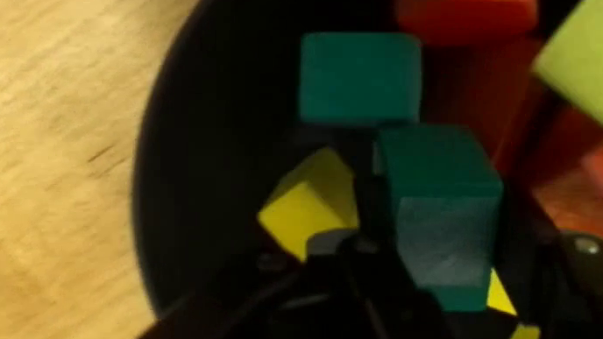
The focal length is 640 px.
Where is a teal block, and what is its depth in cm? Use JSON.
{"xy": [443, 179], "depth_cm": 14.8}
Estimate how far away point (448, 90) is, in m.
0.192
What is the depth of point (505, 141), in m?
0.178
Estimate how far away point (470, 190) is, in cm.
14.4
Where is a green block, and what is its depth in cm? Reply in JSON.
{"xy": [361, 67], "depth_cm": 17.3}
